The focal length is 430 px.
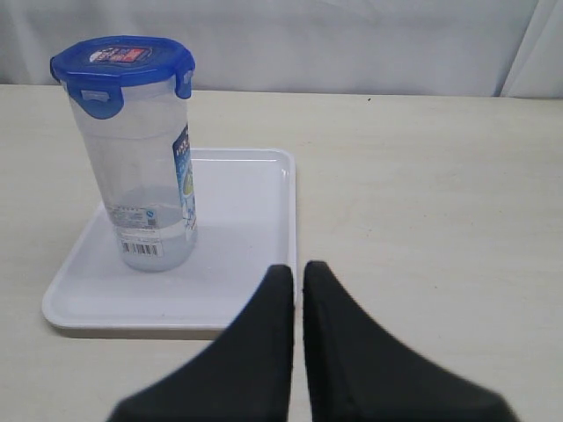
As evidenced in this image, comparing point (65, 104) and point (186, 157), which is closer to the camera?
point (186, 157)

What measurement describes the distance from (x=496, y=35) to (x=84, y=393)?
0.679m

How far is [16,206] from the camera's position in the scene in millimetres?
457

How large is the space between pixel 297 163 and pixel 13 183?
32.4cm

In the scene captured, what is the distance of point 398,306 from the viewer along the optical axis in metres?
0.352

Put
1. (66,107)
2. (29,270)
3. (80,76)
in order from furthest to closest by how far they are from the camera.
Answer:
(66,107) > (29,270) > (80,76)

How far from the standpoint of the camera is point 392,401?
54mm

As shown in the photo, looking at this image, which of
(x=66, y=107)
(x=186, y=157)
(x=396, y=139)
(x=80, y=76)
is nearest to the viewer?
(x=80, y=76)

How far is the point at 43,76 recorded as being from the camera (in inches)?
28.81

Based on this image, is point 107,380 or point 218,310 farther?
point 218,310

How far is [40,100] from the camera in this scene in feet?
2.233

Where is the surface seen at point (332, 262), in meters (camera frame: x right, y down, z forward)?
(0.046, 0.062, 0.391)

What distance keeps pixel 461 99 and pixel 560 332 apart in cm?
45.7

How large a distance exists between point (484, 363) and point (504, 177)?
272mm

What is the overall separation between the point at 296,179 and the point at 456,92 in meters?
0.364

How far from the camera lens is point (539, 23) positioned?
0.628 meters

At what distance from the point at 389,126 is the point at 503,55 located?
0.218m

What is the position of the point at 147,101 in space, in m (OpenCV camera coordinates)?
(-0.084, -0.058, 0.273)

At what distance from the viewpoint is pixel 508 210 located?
1.501 ft

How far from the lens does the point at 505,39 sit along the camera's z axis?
0.647m

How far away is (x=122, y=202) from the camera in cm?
32.7

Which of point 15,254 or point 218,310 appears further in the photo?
point 15,254

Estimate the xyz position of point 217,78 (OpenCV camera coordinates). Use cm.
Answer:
(-10.5, -19.1, 72.3)
